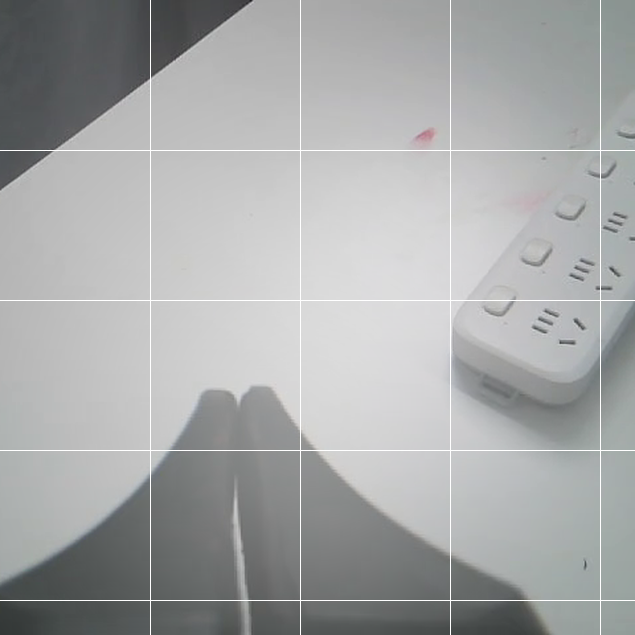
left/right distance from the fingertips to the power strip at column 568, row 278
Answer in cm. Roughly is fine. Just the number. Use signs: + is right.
18
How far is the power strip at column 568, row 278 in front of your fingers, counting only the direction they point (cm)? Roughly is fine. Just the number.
24
